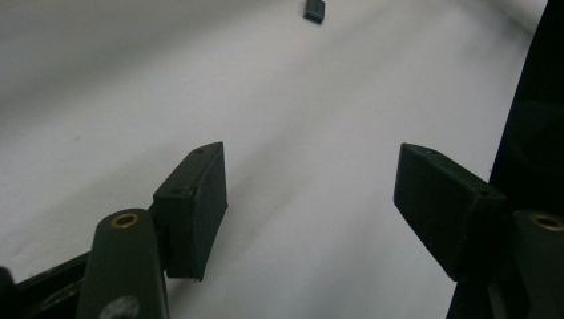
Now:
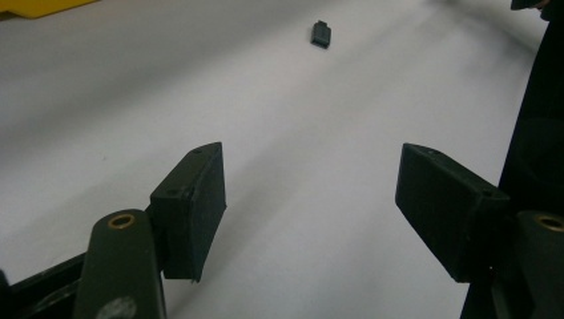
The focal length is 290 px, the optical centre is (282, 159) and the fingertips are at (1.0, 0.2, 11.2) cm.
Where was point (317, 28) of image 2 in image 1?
[310, 2]
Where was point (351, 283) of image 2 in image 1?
[344, 282]
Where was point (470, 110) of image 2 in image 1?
[466, 93]
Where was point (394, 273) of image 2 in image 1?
[386, 270]
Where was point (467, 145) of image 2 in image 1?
[462, 130]
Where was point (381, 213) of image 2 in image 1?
[376, 209]
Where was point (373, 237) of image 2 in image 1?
[367, 233]
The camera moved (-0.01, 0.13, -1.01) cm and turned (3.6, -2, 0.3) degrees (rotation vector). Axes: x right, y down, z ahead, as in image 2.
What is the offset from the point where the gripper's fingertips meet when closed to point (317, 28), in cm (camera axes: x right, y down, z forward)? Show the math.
Same point in image 1: (310, 2)
Lens distortion: small
Without the rotation = (310, 2) rotated by (-3.6, 2, -0.3) degrees = (318, 24)
Shift in y = 24 - 28 = -4 px, too small to triangulate
Depth ≈ 22.4 cm
Right of the camera = (x - centre x) · depth / focal length = (317 - 282) · 22.4 / 290 = 2.7 cm
Down from the camera = (y - centre y) · depth / focal length = (28 - 159) · 22.4 / 290 = -10.1 cm
From the fingertips = (right, down, depth) - fingertips = (2.7, -10.1, 22.4) - (1.0, 0.2, 11.2) = (1.7, -10.3, 11.2) cm
Between the fingers? no
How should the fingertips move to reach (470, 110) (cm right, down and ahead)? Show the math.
Same point in image 1: (466, 93)
Lens distortion: small
Without the rotation = (466, 93) rotated by (-3.6, 2, -0.3) degrees = (478, 110)
Shift in x = 478 - 470 = 8 px, too small to triangulate
Depth ≈ 25.2 cm
Right of the camera ≈ 16.5 cm
Down from the camera ≈ -4.3 cm
From the fingertips = (right, down, depth) - fingertips = (16.5, -4.3, 25.2) - (1.0, 0.2, 11.2) = (15.5, -4.5, 14.0) cm
Between the fingers? no
